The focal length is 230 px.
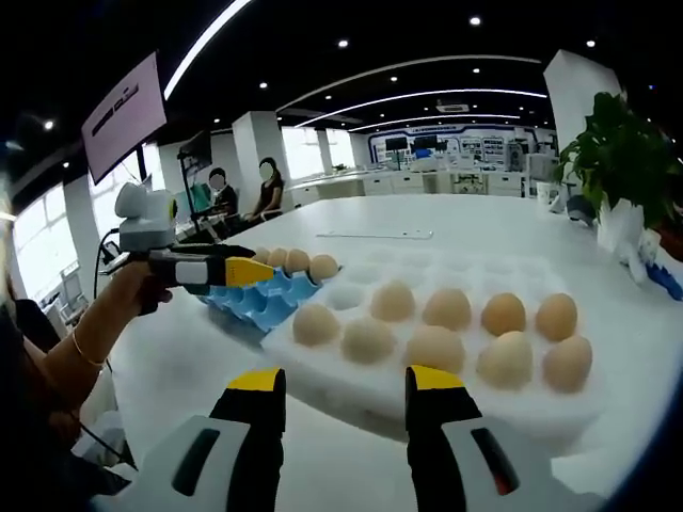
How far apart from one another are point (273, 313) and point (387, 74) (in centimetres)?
478.1

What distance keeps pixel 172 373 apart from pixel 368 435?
0.237m

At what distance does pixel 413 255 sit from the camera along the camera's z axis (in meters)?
0.312

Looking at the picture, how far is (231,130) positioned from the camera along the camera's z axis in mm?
4145

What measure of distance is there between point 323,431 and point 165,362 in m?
0.236

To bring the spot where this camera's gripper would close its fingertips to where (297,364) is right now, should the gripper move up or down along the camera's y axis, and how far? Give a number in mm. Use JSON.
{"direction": "down", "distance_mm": 25}

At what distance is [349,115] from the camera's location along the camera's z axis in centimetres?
551.0

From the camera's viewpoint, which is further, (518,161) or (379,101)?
(379,101)

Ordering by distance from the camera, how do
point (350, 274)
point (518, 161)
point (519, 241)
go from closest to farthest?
point (350, 274), point (519, 241), point (518, 161)

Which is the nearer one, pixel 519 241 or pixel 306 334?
pixel 306 334

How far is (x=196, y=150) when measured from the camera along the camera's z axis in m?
1.460

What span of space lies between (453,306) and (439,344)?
1.92 inches

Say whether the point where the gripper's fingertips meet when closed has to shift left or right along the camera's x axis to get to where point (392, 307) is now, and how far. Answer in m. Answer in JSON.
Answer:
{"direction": "right", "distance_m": 0.031}

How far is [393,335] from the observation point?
17.2 cm

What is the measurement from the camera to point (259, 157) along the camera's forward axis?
12.575ft

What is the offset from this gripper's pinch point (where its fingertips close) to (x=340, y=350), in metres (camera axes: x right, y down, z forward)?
(-0.015, 0.012, 0.040)

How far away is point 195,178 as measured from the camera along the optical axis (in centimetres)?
155.3

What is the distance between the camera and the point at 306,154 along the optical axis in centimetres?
560.7

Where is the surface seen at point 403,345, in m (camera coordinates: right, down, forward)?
(0.045, 0.062, 0.163)

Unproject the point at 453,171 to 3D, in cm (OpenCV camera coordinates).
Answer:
(135.6, -118.0, 242.8)

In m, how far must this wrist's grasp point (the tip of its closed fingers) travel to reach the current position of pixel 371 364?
0.029

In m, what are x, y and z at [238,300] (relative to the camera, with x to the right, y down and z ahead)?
(-0.155, 0.052, 0.299)

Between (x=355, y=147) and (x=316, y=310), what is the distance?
660.2 cm

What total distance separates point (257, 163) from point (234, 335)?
442.3cm

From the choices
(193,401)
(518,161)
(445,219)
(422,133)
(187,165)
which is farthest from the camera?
(422,133)

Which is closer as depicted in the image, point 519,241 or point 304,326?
point 304,326

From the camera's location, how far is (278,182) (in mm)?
2365
